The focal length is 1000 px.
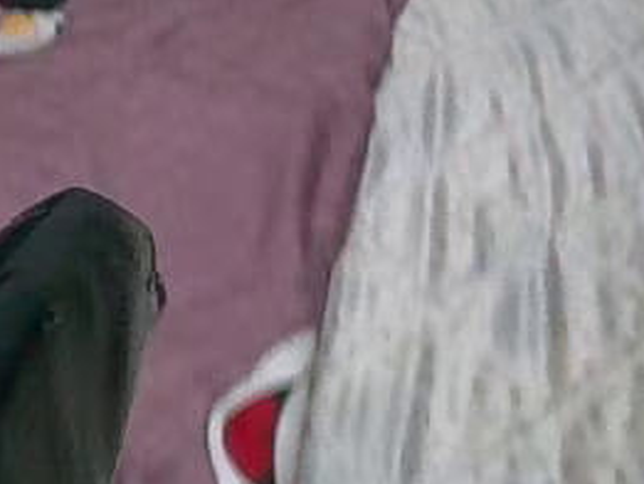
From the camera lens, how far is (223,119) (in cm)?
67.1

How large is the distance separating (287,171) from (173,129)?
0.092 meters

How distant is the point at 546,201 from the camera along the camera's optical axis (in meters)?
0.631

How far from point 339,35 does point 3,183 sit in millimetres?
265

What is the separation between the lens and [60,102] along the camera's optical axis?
70.6cm

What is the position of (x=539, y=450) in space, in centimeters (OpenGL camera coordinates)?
(10.8, -10.4, -50.0)

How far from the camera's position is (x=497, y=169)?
65.6 centimetres

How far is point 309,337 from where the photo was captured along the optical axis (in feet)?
1.755

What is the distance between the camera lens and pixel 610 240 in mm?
602

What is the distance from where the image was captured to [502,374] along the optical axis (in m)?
0.536

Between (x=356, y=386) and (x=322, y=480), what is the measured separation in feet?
0.193

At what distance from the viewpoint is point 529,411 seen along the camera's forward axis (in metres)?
0.518

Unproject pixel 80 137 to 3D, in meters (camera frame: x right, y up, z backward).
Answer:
(-0.159, 0.069, -0.674)

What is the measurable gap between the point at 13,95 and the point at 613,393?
45.3cm

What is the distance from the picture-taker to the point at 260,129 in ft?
2.154

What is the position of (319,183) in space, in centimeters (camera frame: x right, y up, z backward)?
(-0.1, 3.6, -62.4)

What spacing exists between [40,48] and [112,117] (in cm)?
11.8

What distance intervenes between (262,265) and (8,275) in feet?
1.616
